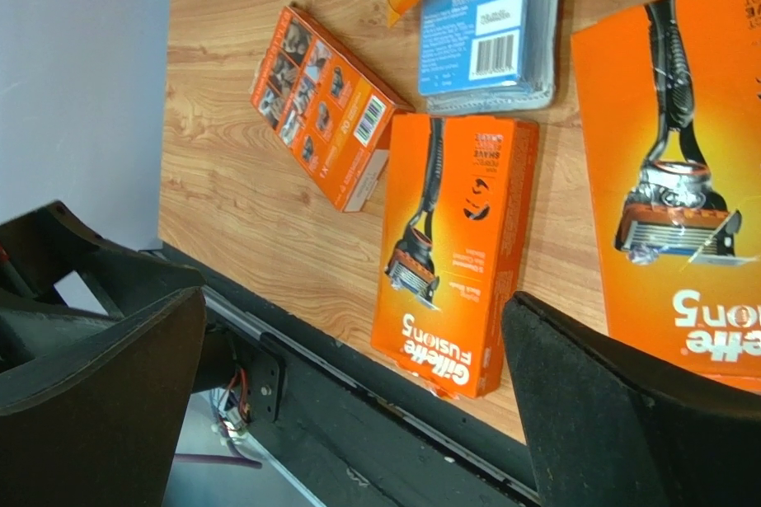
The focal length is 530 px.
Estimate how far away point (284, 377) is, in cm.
53.2
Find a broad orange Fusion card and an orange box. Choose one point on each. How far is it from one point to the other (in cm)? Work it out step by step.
Broad orange Fusion card: at (741, 297), depth ~ 22.8 cm
Orange box: at (462, 157), depth ~ 33.4 cm
Offset across the image ~ 12.5 cm
Depth offset = 33.4 - 22.8 = 10.6 cm
Distance = sqrt(offset across the image**2 + depth offset**2) = sqrt(12.5**2 + 10.6**2) = 16.4 cm
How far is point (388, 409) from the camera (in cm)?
44.3
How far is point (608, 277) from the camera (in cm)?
27.0
